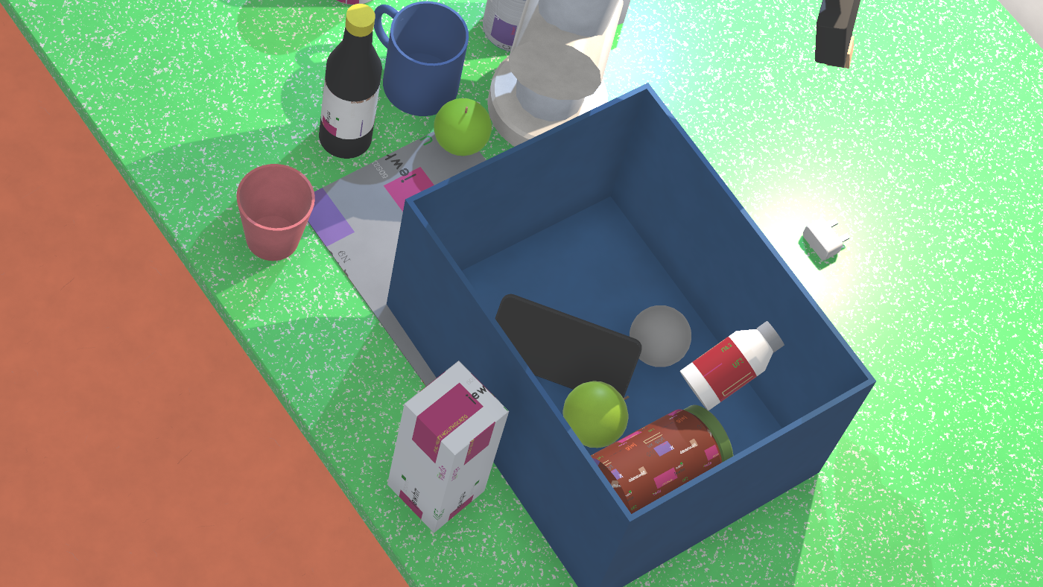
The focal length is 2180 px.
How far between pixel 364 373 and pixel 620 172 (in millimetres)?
366

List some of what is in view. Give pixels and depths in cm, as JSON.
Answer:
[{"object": "jar", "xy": [664, 455], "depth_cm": 215.1}, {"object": "ball", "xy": [661, 335], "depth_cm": 232.0}]

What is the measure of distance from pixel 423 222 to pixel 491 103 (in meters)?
0.356

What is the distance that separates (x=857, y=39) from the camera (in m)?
2.633

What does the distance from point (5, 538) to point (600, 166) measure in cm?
119.8

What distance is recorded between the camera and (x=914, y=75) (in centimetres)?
261.9

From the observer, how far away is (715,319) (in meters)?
2.380

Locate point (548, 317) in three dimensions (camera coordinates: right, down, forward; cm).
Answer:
(2.9, 2.6, 231.7)

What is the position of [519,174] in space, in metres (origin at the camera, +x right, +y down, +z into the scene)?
(-0.002, -0.124, 2.274)

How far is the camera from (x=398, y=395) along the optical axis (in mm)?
2317

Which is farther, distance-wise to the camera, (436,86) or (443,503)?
(436,86)

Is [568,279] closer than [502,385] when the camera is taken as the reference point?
No

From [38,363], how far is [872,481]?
1.420 metres

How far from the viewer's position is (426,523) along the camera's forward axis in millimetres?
2246

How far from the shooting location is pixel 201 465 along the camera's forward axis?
3202 mm

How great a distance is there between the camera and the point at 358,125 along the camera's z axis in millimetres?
2395

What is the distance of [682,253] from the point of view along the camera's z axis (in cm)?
237.9

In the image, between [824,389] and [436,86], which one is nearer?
[824,389]
